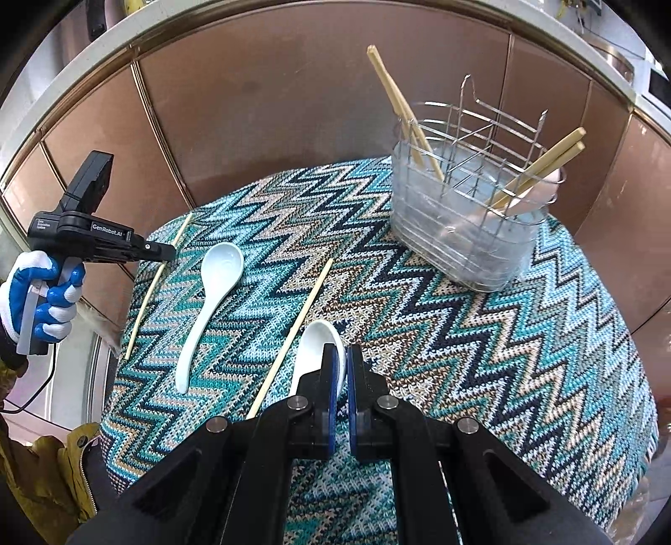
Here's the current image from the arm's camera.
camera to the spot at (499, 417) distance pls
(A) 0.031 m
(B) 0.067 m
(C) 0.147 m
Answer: (C)
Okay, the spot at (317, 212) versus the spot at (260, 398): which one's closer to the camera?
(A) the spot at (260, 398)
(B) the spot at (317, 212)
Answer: (A)
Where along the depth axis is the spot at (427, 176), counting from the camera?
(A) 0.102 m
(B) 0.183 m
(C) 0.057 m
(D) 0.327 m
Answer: (B)
